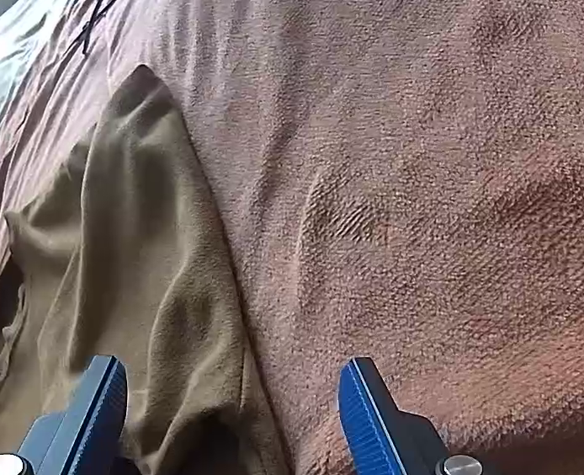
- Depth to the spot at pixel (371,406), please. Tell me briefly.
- Depth: 9.9 cm.
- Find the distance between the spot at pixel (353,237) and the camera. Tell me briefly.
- 18.3 cm, roughly.
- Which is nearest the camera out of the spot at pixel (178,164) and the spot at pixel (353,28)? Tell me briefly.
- Going with the spot at pixel (353,28).
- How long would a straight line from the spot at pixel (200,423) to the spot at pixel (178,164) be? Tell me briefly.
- About 13.2 cm apart.
